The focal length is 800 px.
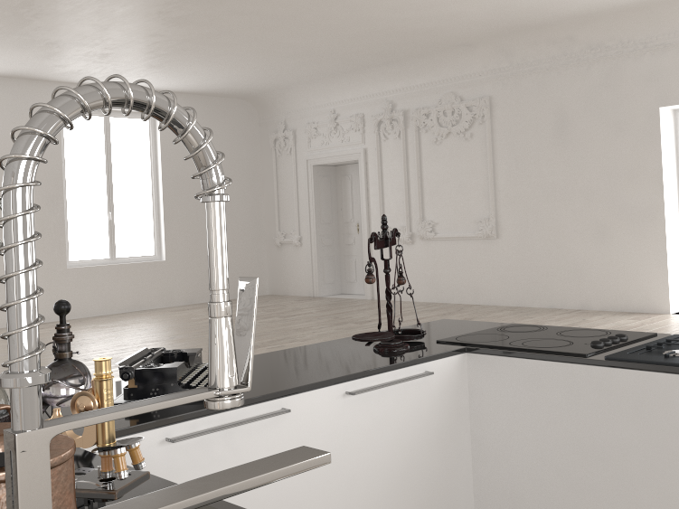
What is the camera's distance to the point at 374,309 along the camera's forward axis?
12155mm

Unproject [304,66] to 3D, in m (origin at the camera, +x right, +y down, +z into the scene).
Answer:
(-0.55, -2.95, 12.43)

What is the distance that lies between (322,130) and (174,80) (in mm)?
2783

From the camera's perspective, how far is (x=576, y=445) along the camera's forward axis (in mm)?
2536

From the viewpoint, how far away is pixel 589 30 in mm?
10214

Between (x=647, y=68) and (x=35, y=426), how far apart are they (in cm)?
1046

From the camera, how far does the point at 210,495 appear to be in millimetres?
621

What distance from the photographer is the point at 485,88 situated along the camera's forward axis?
1169 cm

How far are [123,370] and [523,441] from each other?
133 centimetres

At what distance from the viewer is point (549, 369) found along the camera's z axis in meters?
2.59

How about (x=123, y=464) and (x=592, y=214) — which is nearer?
(x=123, y=464)

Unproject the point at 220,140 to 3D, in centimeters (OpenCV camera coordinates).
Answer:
(-224, -215, 1505)

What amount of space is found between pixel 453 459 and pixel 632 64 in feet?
28.0

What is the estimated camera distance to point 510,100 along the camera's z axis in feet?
37.4

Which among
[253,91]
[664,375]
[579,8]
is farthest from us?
[253,91]

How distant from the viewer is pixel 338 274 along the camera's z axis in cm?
1507

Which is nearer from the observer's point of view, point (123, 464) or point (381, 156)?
point (123, 464)

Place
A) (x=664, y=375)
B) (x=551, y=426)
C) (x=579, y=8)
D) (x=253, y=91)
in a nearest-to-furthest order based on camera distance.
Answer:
(x=664, y=375) < (x=551, y=426) < (x=579, y=8) < (x=253, y=91)

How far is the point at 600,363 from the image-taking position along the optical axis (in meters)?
2.45

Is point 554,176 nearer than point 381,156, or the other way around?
point 554,176

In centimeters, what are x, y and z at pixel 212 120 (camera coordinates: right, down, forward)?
(-236, -251, 1494)

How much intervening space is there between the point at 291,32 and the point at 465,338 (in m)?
7.92

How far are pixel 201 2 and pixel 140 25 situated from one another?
126 centimetres
